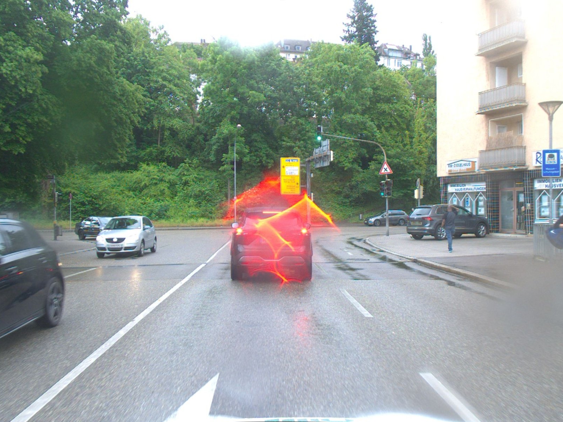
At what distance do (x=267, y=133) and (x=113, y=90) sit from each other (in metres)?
42.5

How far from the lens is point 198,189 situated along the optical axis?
60.2 metres

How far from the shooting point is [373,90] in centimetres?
6927

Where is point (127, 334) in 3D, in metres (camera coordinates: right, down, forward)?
(-1.89, 1.45, 6.95)

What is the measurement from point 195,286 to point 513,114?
70.4 feet

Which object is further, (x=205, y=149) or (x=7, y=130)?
(x=205, y=149)

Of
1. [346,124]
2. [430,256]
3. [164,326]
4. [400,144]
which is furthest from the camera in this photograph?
[346,124]

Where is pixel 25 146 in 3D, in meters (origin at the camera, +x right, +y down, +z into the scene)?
(-10.33, -2.46, 22.86)

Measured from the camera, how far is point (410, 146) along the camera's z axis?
224 feet

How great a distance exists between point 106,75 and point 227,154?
35.9m

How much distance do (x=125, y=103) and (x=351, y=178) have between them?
45134mm

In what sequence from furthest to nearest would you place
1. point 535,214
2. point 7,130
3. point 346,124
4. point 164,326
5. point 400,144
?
point 346,124 → point 400,144 → point 535,214 → point 7,130 → point 164,326

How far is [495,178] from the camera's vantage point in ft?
95.4

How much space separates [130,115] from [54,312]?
20441mm

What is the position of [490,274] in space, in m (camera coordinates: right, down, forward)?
(4.68, 1.35, 12.72)

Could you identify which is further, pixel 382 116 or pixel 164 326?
pixel 382 116

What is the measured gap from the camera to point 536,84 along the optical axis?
26.5 meters

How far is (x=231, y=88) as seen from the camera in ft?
192

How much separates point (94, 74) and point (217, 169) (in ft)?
155

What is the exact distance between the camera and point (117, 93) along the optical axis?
24270 mm

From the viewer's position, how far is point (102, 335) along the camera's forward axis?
689 cm

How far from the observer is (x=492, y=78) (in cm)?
2929

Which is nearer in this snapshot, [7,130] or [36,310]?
[36,310]
